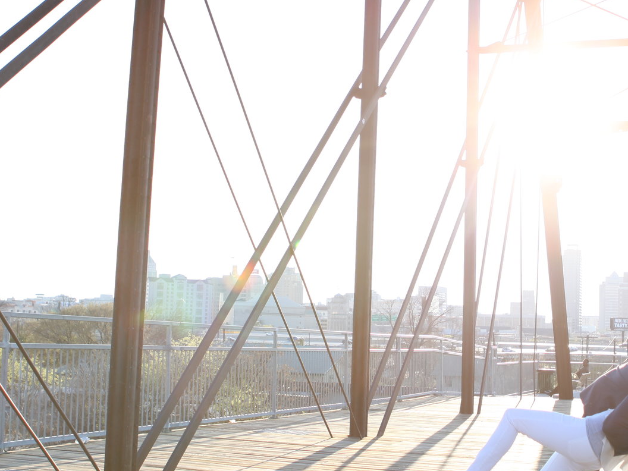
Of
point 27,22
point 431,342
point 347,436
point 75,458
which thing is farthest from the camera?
point 431,342

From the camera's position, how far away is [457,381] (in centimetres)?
2417

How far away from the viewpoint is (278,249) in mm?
9333

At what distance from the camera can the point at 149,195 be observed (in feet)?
22.9

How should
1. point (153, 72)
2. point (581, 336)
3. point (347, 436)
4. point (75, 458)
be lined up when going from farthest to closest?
point (581, 336)
point (347, 436)
point (75, 458)
point (153, 72)

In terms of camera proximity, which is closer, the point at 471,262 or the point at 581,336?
the point at 471,262

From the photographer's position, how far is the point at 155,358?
10991 millimetres

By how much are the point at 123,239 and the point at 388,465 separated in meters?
3.03

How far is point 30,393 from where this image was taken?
409 inches

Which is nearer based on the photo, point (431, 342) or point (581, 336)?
point (431, 342)

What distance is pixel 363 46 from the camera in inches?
399

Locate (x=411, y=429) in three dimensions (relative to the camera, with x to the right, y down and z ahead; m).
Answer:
(1.16, 2.26, 11.39)

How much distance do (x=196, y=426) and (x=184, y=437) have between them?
116 millimetres

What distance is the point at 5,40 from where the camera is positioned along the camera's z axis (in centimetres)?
572

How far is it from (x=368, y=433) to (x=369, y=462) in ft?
7.51

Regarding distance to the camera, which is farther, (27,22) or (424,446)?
(424,446)

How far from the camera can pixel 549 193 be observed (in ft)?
54.3

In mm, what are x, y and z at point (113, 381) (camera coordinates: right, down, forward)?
(-1377, 1007, 6931)

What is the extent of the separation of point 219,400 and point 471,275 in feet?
12.2

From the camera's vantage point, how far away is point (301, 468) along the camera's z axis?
8005mm

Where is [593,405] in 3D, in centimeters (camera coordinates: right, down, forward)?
(126, 76, 428)

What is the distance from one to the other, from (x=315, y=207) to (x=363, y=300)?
193 centimetres

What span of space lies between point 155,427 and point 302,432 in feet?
13.4
